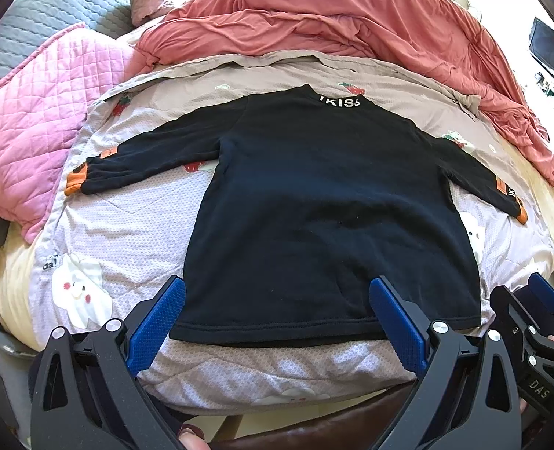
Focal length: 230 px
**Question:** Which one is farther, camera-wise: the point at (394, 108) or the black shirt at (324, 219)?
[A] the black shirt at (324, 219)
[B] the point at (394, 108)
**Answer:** B

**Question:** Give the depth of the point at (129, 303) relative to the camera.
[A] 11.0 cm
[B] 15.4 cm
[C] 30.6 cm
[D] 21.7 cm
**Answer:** D

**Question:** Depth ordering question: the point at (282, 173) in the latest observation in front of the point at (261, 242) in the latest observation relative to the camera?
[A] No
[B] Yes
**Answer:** A

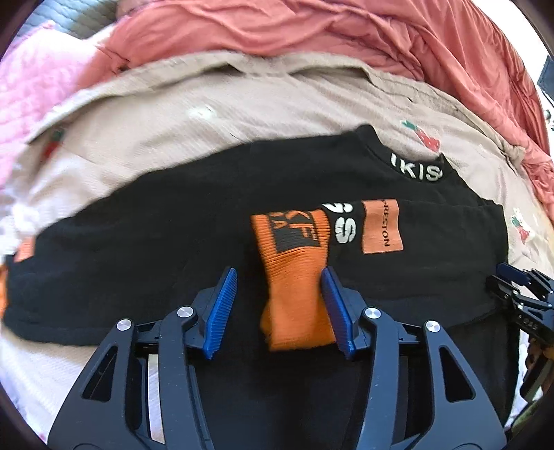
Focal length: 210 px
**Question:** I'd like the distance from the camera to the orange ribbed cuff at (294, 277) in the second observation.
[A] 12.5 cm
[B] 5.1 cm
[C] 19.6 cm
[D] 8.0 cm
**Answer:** A

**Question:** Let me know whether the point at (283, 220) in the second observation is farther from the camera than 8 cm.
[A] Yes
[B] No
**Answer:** A

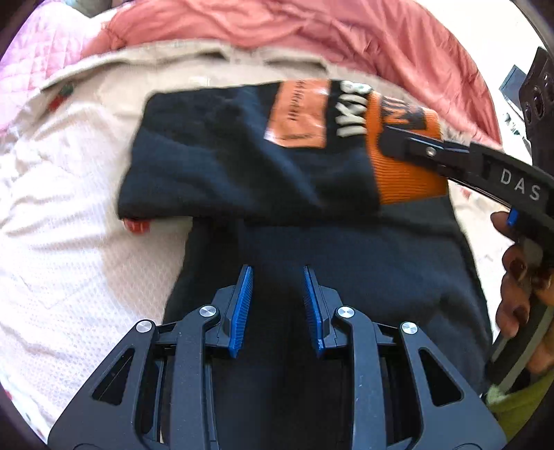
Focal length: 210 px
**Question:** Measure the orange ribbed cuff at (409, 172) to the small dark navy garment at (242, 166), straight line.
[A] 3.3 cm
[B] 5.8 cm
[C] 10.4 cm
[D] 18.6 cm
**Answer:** C

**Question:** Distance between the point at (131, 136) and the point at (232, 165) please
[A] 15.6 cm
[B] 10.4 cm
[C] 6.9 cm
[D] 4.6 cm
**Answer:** A

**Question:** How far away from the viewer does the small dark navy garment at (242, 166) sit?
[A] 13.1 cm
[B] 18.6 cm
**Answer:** A

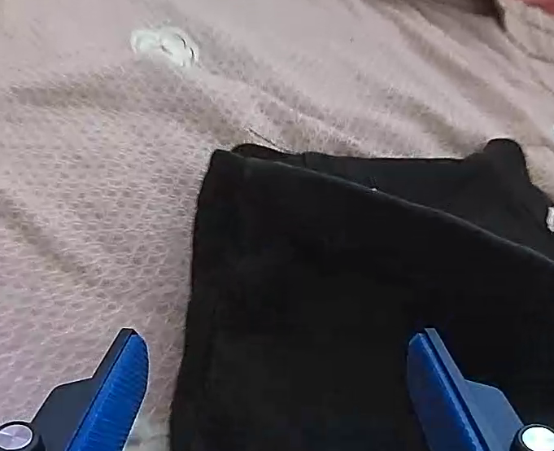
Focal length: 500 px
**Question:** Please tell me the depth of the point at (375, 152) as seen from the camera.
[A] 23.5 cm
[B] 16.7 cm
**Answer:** A

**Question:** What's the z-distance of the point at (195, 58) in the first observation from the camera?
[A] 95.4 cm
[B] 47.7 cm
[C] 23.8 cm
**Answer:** B

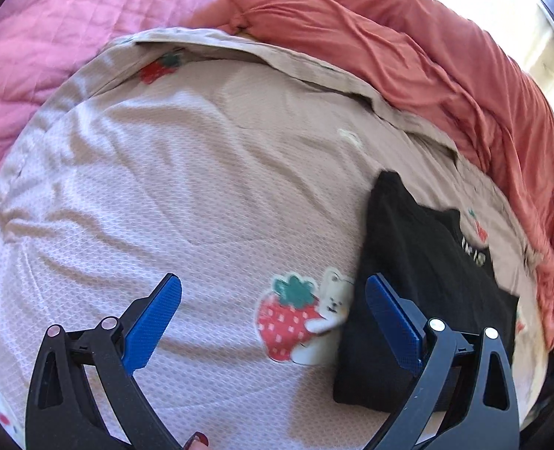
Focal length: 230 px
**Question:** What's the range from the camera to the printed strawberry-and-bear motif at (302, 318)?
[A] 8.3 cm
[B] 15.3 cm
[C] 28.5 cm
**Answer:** B

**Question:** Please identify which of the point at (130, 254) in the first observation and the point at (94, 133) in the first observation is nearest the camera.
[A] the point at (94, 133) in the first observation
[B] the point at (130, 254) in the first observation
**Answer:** B

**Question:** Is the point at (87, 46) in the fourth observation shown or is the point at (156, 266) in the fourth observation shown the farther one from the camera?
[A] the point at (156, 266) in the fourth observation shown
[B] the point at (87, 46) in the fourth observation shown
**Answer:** B

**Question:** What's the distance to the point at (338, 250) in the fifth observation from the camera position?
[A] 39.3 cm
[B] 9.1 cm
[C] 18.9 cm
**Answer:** C

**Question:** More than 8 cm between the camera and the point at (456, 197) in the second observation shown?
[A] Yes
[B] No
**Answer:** A

